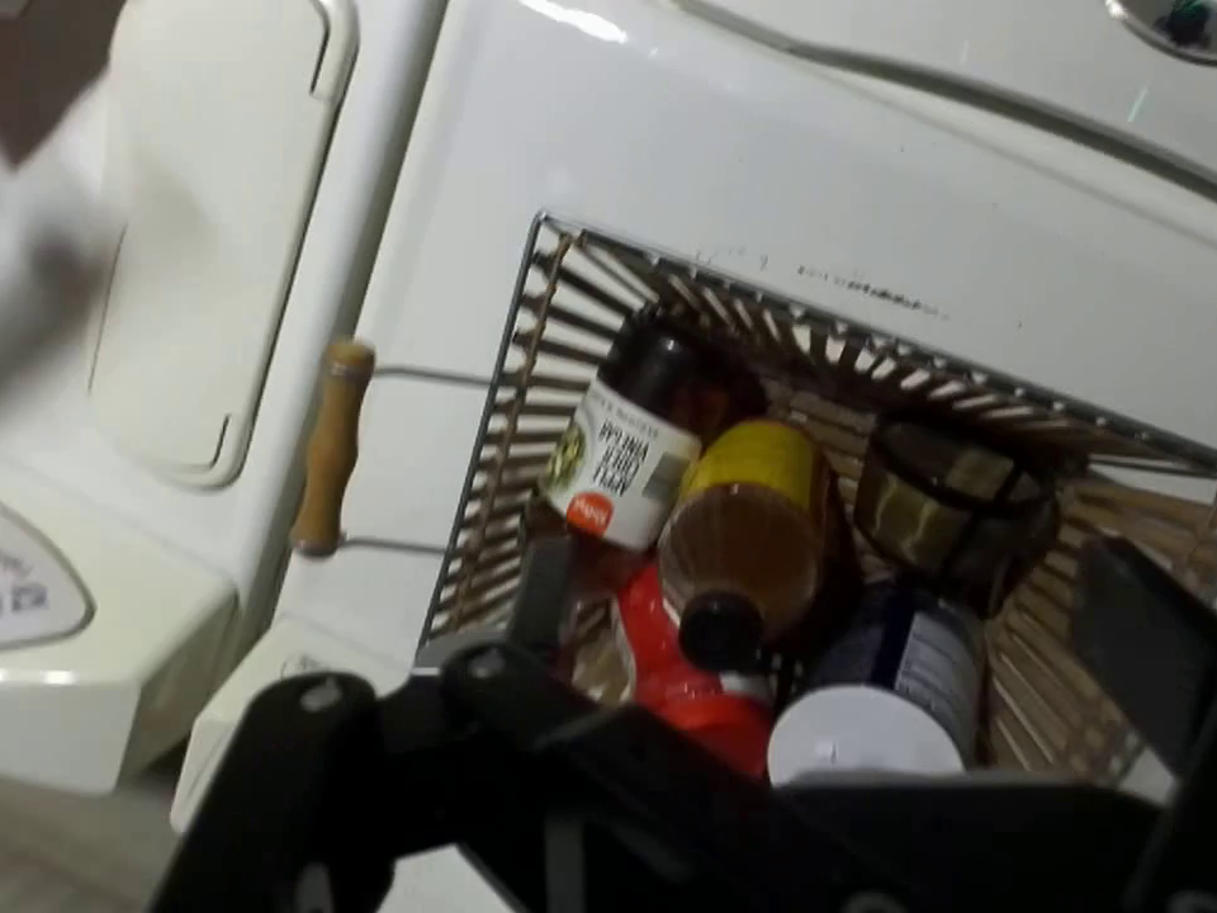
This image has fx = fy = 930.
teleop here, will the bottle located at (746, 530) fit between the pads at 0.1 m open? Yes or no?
Yes.
